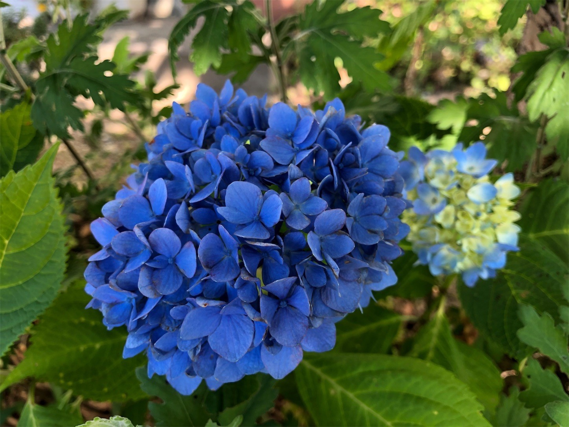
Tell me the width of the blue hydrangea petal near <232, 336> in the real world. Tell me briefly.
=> The blue hydrangea petal near <232, 336> is approximately 2 cm in width.
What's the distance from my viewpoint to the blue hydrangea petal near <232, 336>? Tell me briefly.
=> In camera coordinates, the blue hydrangea petal near <232, 336> has a depth of 22 cm.
